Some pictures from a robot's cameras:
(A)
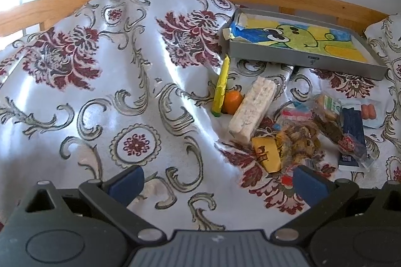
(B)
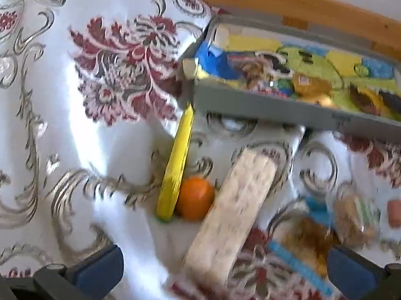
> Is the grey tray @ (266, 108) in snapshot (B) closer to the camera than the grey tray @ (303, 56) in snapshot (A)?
yes
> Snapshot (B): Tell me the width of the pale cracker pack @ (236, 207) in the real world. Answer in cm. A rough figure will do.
3cm
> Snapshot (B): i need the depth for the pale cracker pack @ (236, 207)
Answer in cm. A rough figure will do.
25cm
